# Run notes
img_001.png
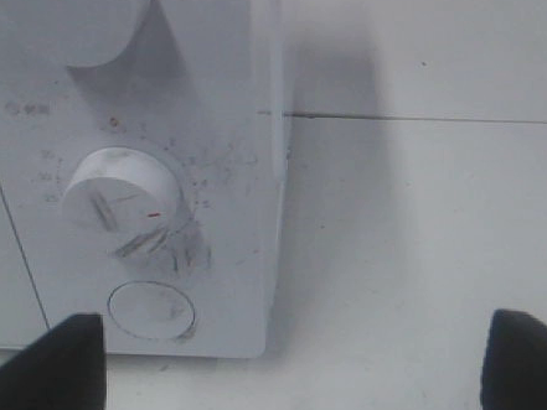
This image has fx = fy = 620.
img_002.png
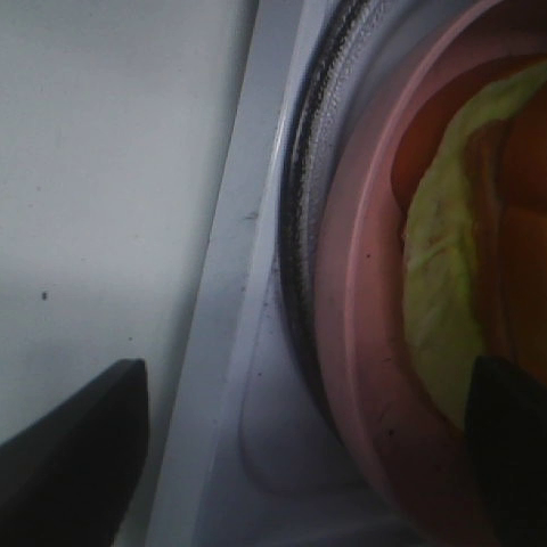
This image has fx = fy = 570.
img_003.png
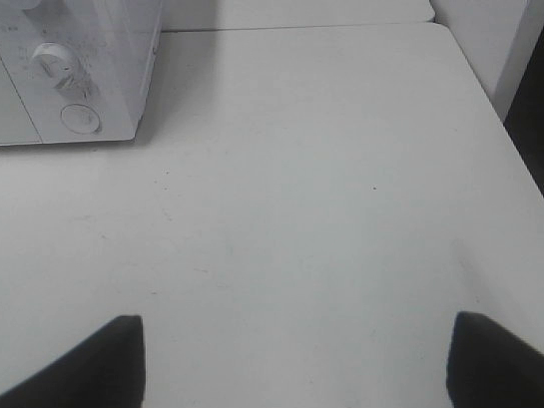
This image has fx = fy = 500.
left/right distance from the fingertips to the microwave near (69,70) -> 7.4 inches to the left
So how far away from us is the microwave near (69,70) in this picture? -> 17.0 inches
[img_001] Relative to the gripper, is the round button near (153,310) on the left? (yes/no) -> yes
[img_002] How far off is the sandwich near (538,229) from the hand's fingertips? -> 4.3 inches
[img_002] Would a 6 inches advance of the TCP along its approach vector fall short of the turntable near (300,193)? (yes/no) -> no
